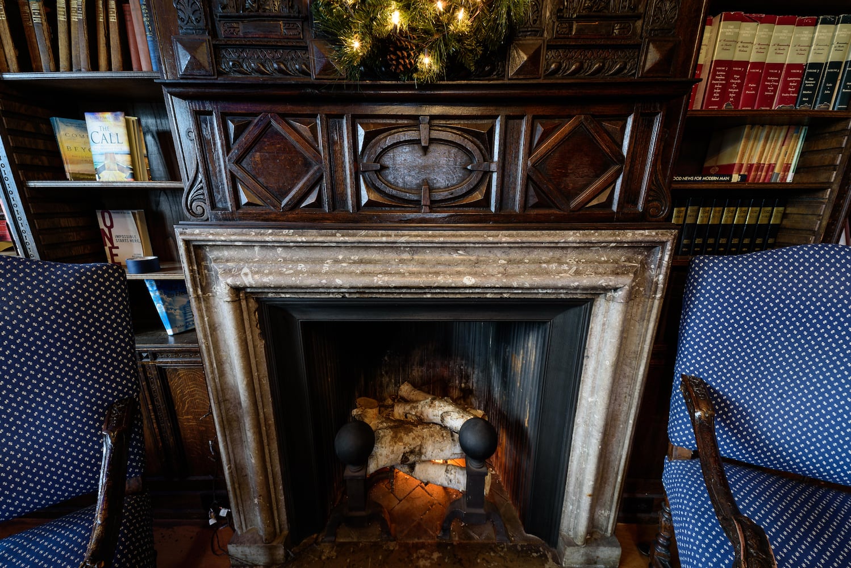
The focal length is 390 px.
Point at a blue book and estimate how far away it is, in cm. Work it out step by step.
Position in the image: (172, 304)
Edges: (159, 280), (184, 331)
Size in the image = √((184 − 159)² + (331 − 280)²) = 57 px
True size ≈ 17.0 cm
Depth = focal length × true size ÷ size in the image = 390 × 17.0 ÷ 57 = 116.3 cm
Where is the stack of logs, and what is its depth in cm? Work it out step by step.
Position in the image: (418, 436)
Edges: (357, 402), (489, 475)
Size in the image = √((489 − 357)² + (475 − 402)²) = 151 px
True size ≈ 49.0 cm
Depth = focal length × true size ÷ size in the image = 390 × 49.0 ÷ 151 = 126.6 cm
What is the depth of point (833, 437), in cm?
81.1
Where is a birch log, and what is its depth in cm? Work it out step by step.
Position in the image: (441, 475)
Edges: (394, 466), (489, 484)
Size in the image = √((489 − 394)² + (484 − 466)²) = 97 px
True size ≈ 31.6 cm
Depth = focal length × true size ÷ size in the image = 390 × 31.6 ÷ 97 = 127.1 cm
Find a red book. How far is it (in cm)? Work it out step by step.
Position in the image: (722, 58)
Edges: (710, 108), (732, 12)
Size in the image = √((732 − 710)² + (108 − 12)²) = 98 px
True size ≈ 24.6 cm
Depth = focal length × true size ÷ size in the image = 390 × 24.6 ÷ 98 = 97.9 cm
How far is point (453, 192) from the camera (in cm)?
89.1
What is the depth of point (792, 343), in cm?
84.6
